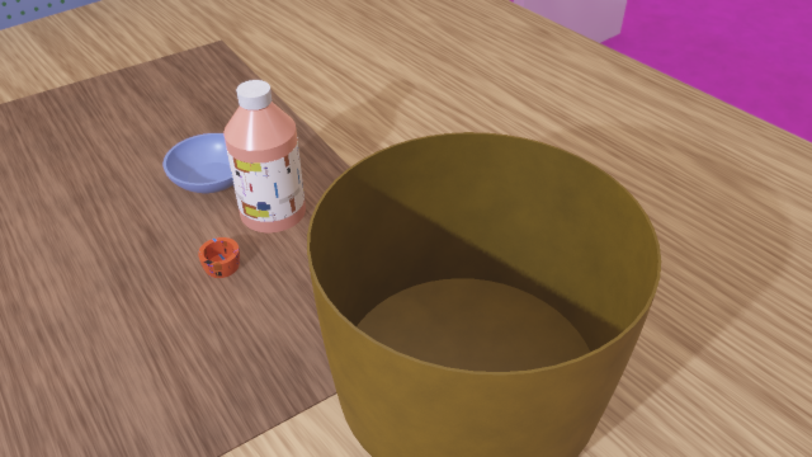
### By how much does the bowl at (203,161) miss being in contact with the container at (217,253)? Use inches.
3 in

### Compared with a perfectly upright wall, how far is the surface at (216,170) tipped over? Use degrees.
90°

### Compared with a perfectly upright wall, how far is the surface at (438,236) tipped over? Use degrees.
5°

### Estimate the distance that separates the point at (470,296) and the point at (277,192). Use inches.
8 in

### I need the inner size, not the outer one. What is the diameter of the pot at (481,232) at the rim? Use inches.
9 in

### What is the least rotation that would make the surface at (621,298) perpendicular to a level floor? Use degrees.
4°

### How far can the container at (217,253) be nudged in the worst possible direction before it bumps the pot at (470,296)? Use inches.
5 in

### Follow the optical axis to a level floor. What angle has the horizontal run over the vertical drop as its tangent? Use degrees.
48°

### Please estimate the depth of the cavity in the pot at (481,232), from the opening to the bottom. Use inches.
6 in

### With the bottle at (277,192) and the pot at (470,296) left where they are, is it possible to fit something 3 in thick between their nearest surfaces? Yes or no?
yes

